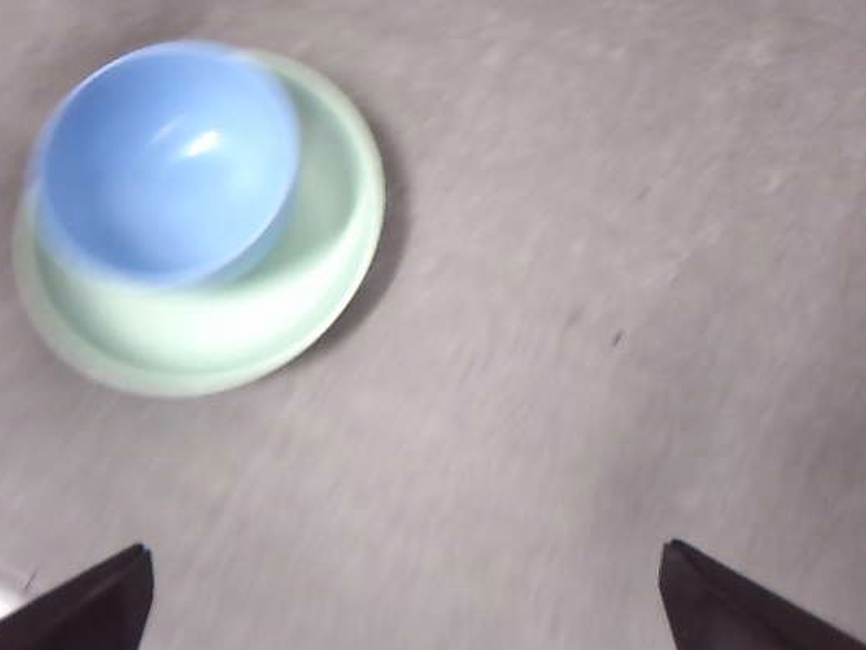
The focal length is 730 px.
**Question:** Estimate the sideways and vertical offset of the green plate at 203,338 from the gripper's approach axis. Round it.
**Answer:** 0.11 m to the left and 0.05 m down

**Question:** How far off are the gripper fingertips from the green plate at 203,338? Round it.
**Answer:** about 0.30 m

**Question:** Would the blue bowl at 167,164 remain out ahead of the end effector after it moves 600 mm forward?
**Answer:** no

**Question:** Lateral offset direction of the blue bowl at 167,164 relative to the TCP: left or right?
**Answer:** left

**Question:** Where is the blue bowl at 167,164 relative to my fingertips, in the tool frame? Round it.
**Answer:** 0.13 m to the left, 0.04 m up and 0.33 m forward

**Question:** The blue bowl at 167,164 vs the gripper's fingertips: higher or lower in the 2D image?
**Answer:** higher

